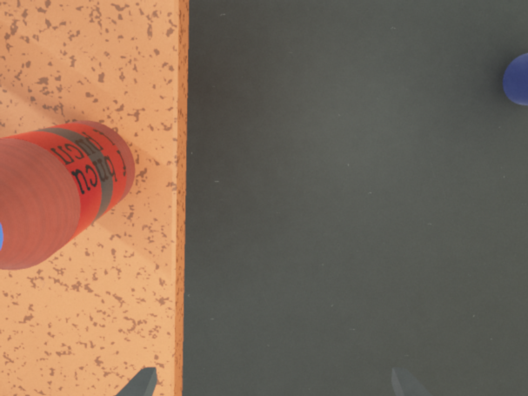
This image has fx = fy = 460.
### How far is the bottle beyond where the jaws currently end, along the gripper axis? In inches, please. Roughly is fine. Tell me briefly.
3 in.

### How far is the point at (59, 37) beyond where the jaws currently end, along the gripper axis? In inches, please. Roughly is fine. Tell me briefly.
6 in.

### How far is the point at (9, 21) beyond where the jaws currently end, along the gripper axis? In inches, please. Roughly is fine. Tell me briefly.
7 in.

### How far is the point at (10, 60) beyond where the jaws currently end, along the gripper axis? In inches, please. Roughly is fine. Tell me briefly.
6 in.

### Compute the lateral displacement of the bottle from the center of the fingertips. In inches, please. Roughly is fine. Tell me briefly.
Just about 3 in to the left.

### Which way should the end effector shift to line up with the point at (59, 37), left or right? Tell me briefly.
Left, I think.

